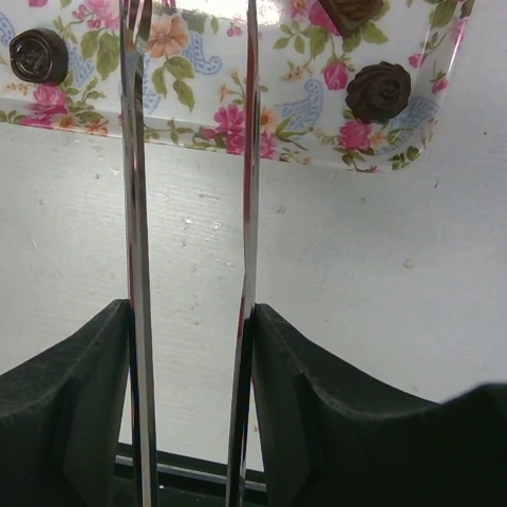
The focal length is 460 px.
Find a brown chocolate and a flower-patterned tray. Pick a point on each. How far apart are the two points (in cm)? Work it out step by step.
Brown chocolate: pixel (377, 99), depth ≈ 21.7 cm
Flower-patterned tray: pixel (193, 90), depth ≈ 23.5 cm
Difference in the image plane ≈ 8.8 cm
Depth difference = 23.5 - 21.7 = 1.8 cm
Total distance = √(difference in the image plane² + depth difference²) = √(8.8² + 1.8²) = 9.0 cm
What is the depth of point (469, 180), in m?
0.238
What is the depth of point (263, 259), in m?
0.269
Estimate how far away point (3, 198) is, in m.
0.275
